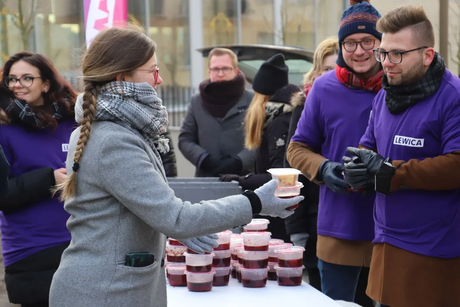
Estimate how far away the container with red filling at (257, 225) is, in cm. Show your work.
Endpoints: (243, 227), (267, 226)
True span ≈ 14.3 cm
Span in pixels = √((267 − 243)² + (227 − 226)²) = 24 px
Focal length ≈ 620 px
Distance = focal length × true span ÷ span in pixels = 620 × 14.3 ÷ 24 = 369.4 cm
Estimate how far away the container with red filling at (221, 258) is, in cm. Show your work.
Endpoints: (213, 258), (230, 258)
True span ≈ 9.7 cm
Span in pixels = 230 − 213 = 17 px
Distance = focal length × true span ÷ span in pixels = 620 × 9.7 ÷ 17 = 353.8 cm
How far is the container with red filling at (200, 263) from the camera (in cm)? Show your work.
Endpoints: (185, 261), (212, 261)
True span ≈ 14.2 cm
Span in pixels = 212 − 185 = 27 px
Distance = focal length × true span ÷ span in pixels = 620 × 14.2 ÷ 27 = 326.1 cm
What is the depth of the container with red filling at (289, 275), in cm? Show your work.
Endpoints: (274, 267), (304, 267)
True span ≈ 15.8 cm
Span in pixels = 304 − 274 = 30 px
Distance = focal length × true span ÷ span in pixels = 620 × 15.8 ÷ 30 = 326.5 cm
